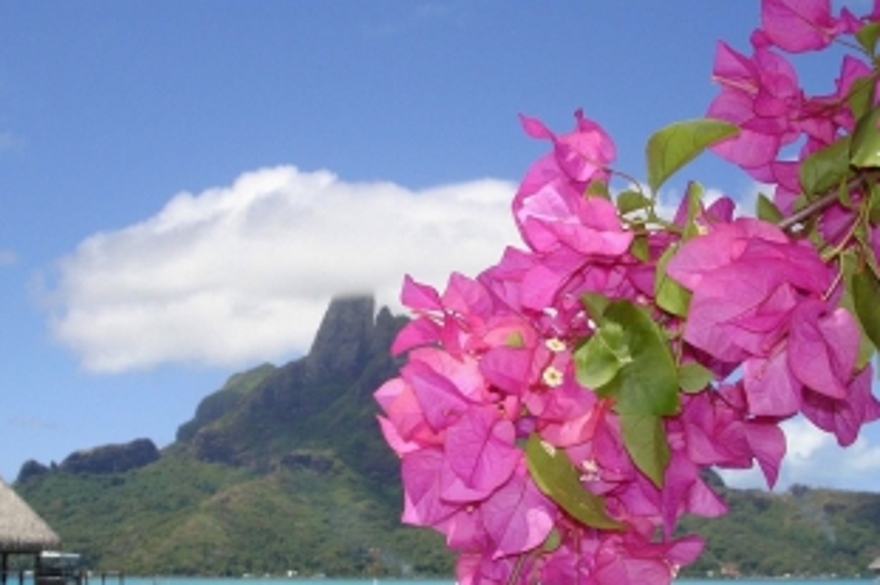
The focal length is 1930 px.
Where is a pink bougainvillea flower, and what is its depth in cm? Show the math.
Location: (567, 196)
Edge pixels: (575, 250), (578, 111)
Apparent size = √((578 - 575)² + (250 - 111)²) = 139 px
Actual size ≈ 4.8 cm
Depth = focal length · actual size / apparent size = 1930 · 4.8 / 139 = 66.6 cm
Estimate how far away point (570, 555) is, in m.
0.67
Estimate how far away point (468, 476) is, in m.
0.66
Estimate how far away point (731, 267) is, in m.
0.66
